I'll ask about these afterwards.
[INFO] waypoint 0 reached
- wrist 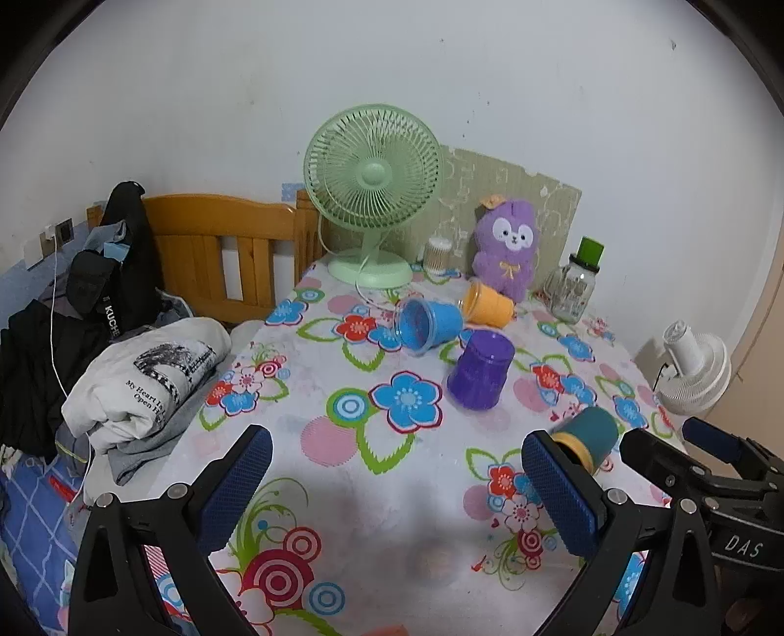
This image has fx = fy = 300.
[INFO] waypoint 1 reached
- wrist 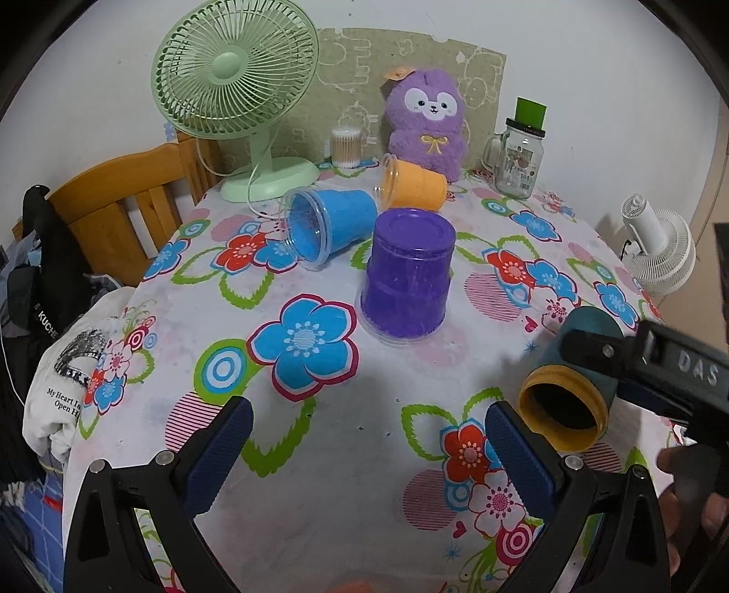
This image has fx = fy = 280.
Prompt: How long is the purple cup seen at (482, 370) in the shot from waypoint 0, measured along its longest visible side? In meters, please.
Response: Along its longest axis, the purple cup seen at (482, 370) in the shot from waypoint 0 measures 0.096 metres.

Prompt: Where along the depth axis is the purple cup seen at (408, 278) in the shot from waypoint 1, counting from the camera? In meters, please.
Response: Measured from the camera, the purple cup seen at (408, 278) in the shot from waypoint 1 is 0.171 metres away.

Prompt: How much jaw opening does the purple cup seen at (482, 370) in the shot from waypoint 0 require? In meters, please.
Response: The width across the purple cup seen at (482, 370) in the shot from waypoint 0 works out to 0.059 metres.

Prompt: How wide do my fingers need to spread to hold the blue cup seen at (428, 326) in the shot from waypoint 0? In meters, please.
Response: For the blue cup seen at (428, 326) in the shot from waypoint 0, the width is 0.093 metres.

